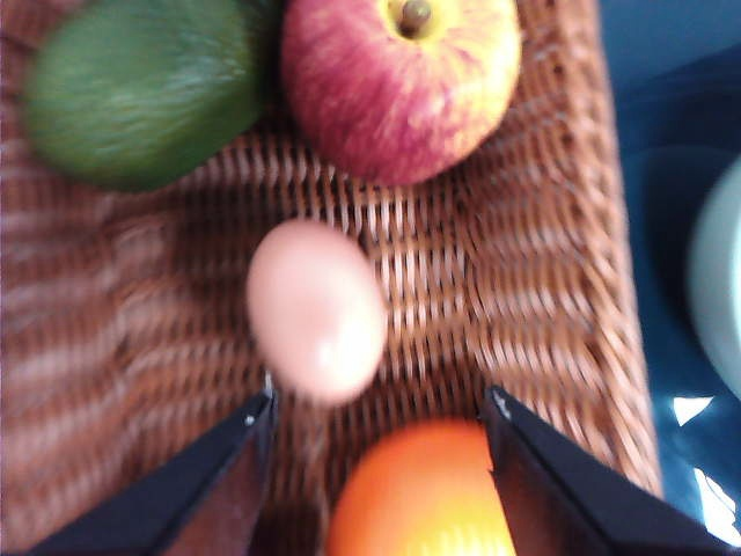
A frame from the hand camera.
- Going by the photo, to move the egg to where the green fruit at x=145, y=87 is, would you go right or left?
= left
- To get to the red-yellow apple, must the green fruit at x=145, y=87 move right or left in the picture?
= right
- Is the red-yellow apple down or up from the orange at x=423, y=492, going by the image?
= up
